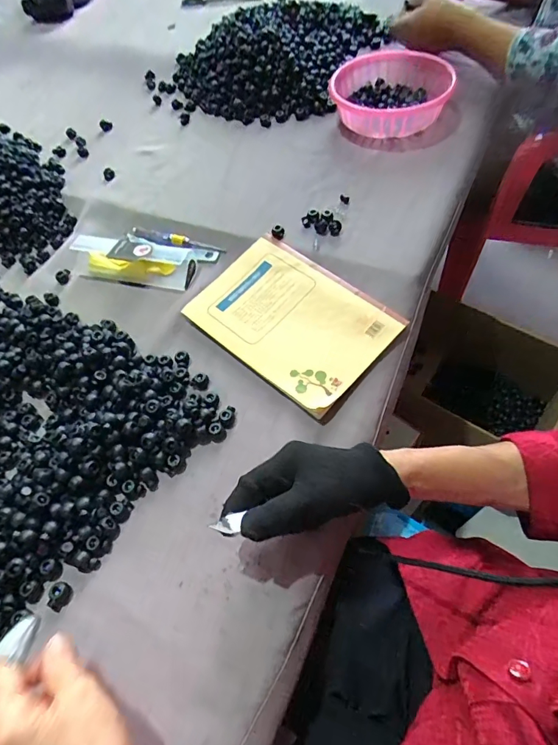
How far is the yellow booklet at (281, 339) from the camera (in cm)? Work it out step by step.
Endpoints: (228, 267), (364, 372)
True size ≈ 18.5 cm
Size in pixels = √((364 - 228)² + (372 - 267)²) = 172 px
Focal length ≈ 450 px
Depth = focal length × true size / size in pixels = 450 × 18.5 / 172 = 48.4 cm
